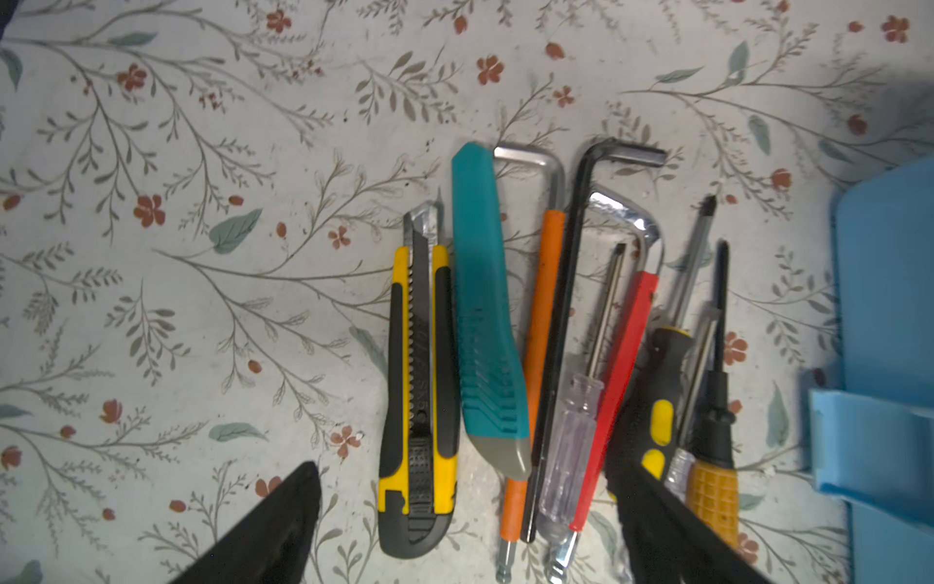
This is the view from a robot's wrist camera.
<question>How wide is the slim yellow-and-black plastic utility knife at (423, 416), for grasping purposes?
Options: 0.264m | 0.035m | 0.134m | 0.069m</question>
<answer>0.035m</answer>
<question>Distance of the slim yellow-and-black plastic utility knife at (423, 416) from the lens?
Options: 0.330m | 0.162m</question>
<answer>0.162m</answer>
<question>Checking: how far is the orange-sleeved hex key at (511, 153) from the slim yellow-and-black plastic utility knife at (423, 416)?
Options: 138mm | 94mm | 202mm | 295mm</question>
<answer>138mm</answer>
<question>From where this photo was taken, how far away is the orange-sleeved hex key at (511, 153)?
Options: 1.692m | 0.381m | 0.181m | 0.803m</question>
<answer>0.181m</answer>
